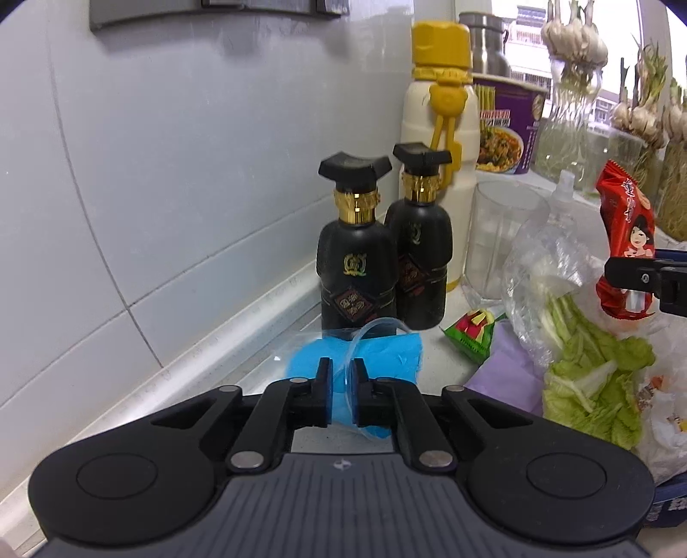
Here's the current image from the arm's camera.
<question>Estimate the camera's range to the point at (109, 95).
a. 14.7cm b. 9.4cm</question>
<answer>b</answer>
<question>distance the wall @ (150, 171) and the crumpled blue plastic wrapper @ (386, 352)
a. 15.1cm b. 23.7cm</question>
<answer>a</answer>
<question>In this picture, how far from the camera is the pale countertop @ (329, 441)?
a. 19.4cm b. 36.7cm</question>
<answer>a</answer>
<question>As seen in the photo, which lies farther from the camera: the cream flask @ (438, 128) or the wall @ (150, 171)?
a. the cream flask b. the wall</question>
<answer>a</answer>
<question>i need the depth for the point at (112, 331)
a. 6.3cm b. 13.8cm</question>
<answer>b</answer>
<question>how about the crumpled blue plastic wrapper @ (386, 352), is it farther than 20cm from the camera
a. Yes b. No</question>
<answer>b</answer>
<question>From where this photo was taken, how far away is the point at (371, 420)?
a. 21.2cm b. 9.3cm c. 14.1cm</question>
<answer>b</answer>
